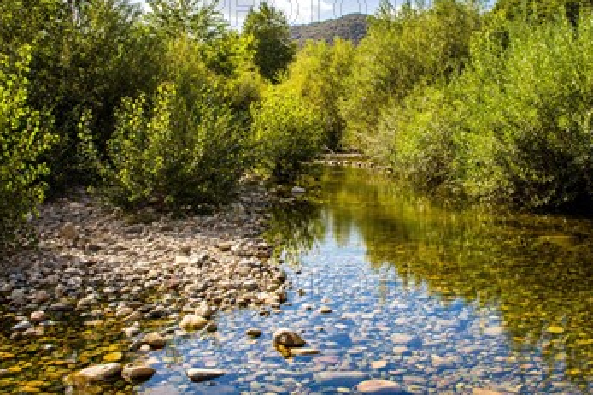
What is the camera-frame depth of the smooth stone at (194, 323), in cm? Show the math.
Opposite edges: (178, 324), (209, 321)
Actual span parallel to the image plane ≈ 38.8 cm
Span in the image = √((209 - 178)² + (324 - 321)²) = 31 px
Focal length ≈ 630 px
Depth = focal length · actual span / span in the image = 630 · 38.8 / 31 = 788.5 cm
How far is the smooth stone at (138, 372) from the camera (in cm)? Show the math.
Opposite edges: (121, 374), (155, 373)
Actual span parallel to the image plane ≈ 33.3 cm
Span in the image = √((155 - 121)² + (374 - 373)²) = 34 px
Depth = focal length · actual span / span in the image = 630 · 33.3 / 34 = 617.0 cm
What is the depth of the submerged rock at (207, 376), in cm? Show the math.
Opposite edges: (185, 372), (225, 374)
Actual span parallel to the image plane ≈ 40.1 cm
Span in the image = √((225 - 185)² + (374 - 372)²) = 40 px
Depth = focal length · actual span / span in the image = 630 · 40.1 / 40 = 631.6 cm
